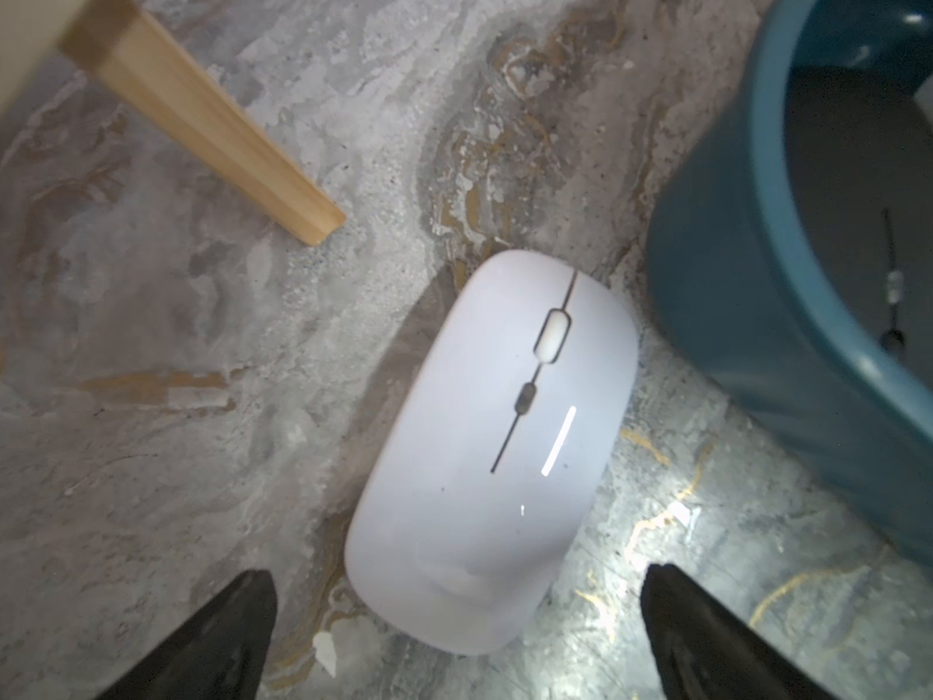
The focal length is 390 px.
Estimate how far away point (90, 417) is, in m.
0.12
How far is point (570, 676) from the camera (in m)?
0.12
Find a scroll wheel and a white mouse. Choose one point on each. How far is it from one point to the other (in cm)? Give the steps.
Scroll wheel: at (547, 346), depth ≈ 10.3 cm
White mouse: at (474, 506), depth ≈ 10.0 cm
Offset in the image plane ≈ 4.3 cm
Depth offset = 10.3 − 10.0 = 0.3 cm
Distance = √(offset in the image plane² + depth offset²) = √(4.3² + 0.3²) = 4.3 cm
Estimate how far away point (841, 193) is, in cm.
11.1
